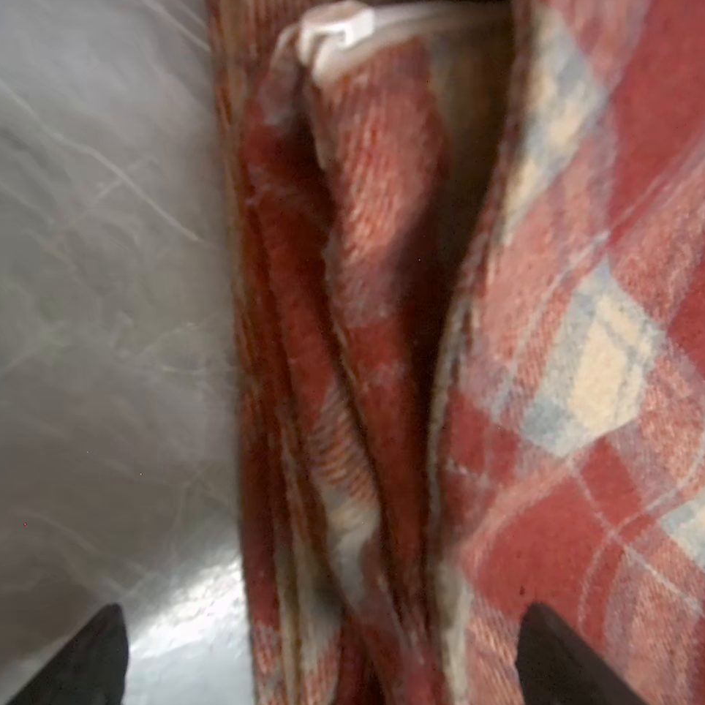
The forward offset of the plaid cloth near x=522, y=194 from the gripper's fingertips along the gripper's pointing direction is 2.0 cm.
To face the plaid cloth head-on, the hand should translate 3.3 cm right and 7.3 cm up.
